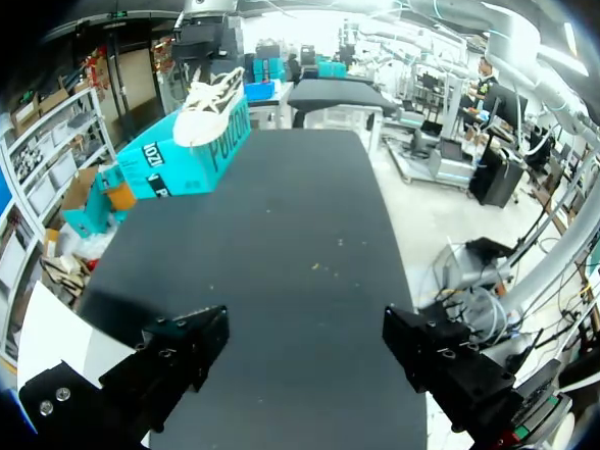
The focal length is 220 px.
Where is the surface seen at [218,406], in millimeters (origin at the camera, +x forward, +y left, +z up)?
(190, 107, -232)

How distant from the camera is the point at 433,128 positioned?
1884mm

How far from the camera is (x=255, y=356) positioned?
244 mm

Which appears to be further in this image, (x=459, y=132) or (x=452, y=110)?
(x=459, y=132)

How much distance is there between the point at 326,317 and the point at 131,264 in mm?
407

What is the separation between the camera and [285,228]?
408 mm

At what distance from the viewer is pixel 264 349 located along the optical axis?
0.25m

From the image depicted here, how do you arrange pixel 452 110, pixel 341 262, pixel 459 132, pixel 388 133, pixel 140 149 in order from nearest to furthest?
pixel 341 262 → pixel 140 149 → pixel 452 110 → pixel 459 132 → pixel 388 133

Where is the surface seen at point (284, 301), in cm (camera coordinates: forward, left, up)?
(30.3, 2.4, -11.2)

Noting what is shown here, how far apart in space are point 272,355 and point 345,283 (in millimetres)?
154

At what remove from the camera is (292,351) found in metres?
0.25

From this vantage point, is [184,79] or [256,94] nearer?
[256,94]

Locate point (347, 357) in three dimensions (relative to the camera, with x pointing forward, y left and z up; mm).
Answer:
(239, -62, -173)

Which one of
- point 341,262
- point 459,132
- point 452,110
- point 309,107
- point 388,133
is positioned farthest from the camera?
point 388,133

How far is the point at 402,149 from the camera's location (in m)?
2.07

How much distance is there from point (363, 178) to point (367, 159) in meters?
0.11

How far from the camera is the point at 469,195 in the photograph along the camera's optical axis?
1.67m

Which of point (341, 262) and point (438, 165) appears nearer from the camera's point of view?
point (341, 262)

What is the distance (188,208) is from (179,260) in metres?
0.15

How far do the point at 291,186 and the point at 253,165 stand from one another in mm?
154

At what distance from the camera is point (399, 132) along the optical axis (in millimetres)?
2587

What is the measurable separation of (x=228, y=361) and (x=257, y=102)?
1.47 metres

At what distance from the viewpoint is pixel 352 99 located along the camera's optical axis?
1207 mm
